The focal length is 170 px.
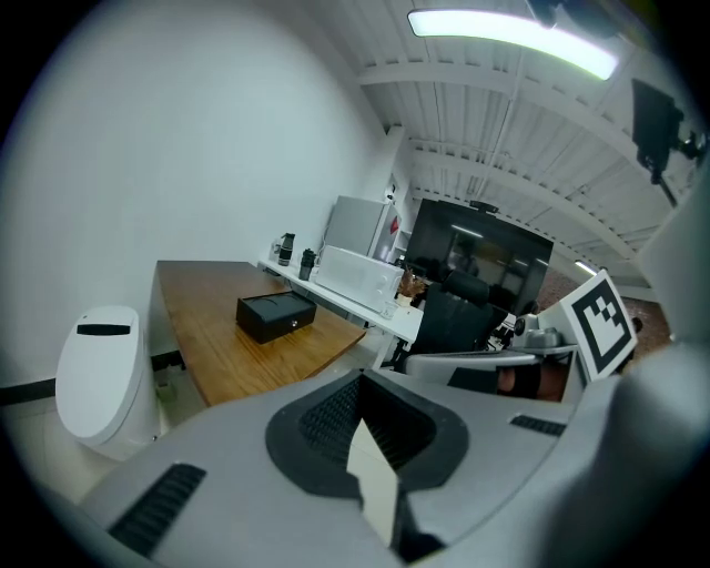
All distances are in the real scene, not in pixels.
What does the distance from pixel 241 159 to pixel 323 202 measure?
835 mm

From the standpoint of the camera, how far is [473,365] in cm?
10.1

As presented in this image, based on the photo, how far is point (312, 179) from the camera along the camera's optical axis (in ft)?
4.109

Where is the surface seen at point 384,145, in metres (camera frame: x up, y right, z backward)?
(1.902, 0.349, -1.869)

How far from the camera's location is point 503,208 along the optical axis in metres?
2.662

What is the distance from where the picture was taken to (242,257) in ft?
3.371

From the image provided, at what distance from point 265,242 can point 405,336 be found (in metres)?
1.145

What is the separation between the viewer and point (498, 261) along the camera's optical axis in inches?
44.56

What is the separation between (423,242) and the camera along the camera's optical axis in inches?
55.40

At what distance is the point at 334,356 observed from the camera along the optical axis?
1.608 feet

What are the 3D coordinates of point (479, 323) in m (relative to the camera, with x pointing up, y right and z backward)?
(-0.264, 0.864, -1.036)

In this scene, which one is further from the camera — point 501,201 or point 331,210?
point 501,201

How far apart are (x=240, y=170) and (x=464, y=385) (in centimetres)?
128.1

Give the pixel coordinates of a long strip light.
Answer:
[509, 31]

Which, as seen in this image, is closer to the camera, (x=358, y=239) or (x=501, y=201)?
(x=358, y=239)

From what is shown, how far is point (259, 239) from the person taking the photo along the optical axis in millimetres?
1088

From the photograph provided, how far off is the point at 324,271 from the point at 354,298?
0.814 ft

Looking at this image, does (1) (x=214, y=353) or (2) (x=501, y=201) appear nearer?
(1) (x=214, y=353)
